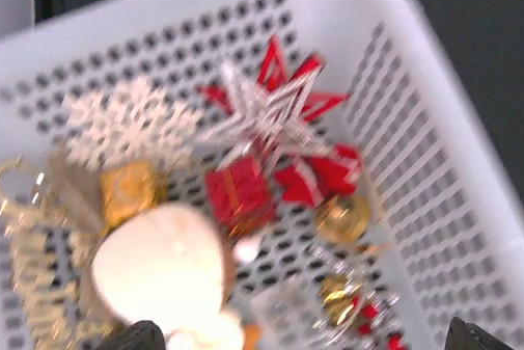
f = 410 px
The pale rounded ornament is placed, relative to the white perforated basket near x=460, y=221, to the left in this shot.
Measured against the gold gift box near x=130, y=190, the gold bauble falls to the right in the image.
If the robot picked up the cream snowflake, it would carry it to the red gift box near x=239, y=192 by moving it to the right in the frame.
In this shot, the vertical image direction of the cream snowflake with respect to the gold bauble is up.
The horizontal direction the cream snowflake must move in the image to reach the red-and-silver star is right.
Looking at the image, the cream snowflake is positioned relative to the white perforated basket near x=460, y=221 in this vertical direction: up.
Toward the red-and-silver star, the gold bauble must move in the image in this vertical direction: up.
